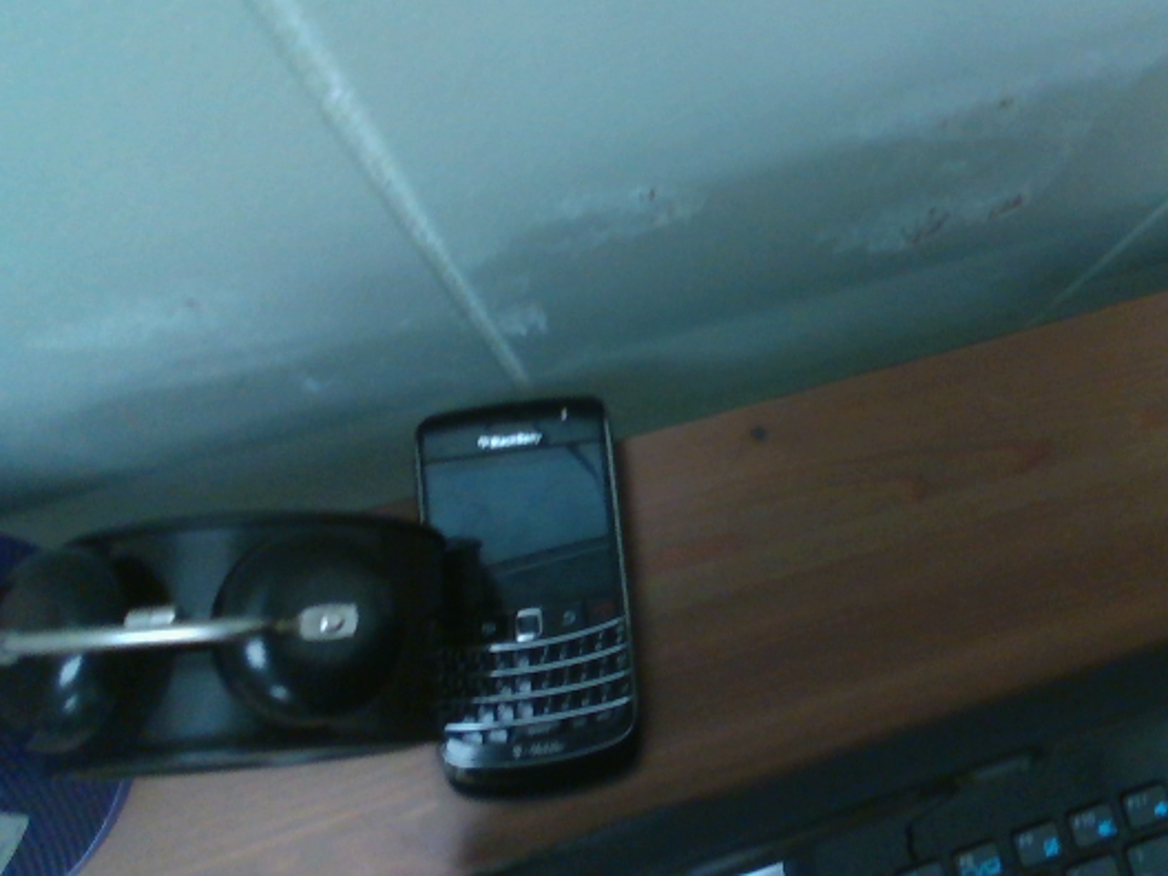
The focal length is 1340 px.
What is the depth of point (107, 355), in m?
0.322
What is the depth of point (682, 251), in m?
0.368
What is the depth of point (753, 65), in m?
0.269
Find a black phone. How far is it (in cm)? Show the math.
Pixel: (538, 693)
Endpoints: (512, 405), (545, 789)
Apparent span = sqrt((545 - 512)**2 + (789 - 405)**2) = 385 px
Physical span ~ 11.3 cm
Distance = focal length * physical span / apparent span = 1340 * 11.3 / 385 = 39.3 cm
